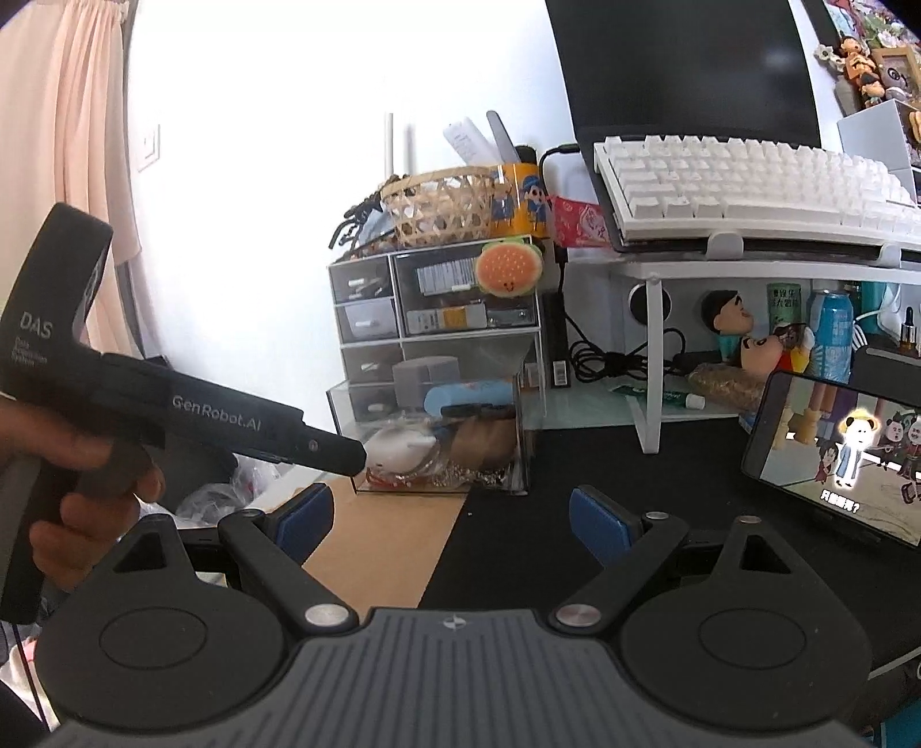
1. What does the burger plush located at (506, 268) measure across? (in inches) Leave out the unit.
2.4
2. Could you check which is nearer to the camera, the keyboard located at (669, 188) or the wicker basket located at (446, 206)?
keyboard
3. Estimate the camera's range to the burger plush located at (506, 268). (in inches) Leave out the unit.
14.6
4. how far away is the keyboard located at (669, 188) from the wicker basket located at (446, 206)
(in inches) Leave out the unit.
8.0
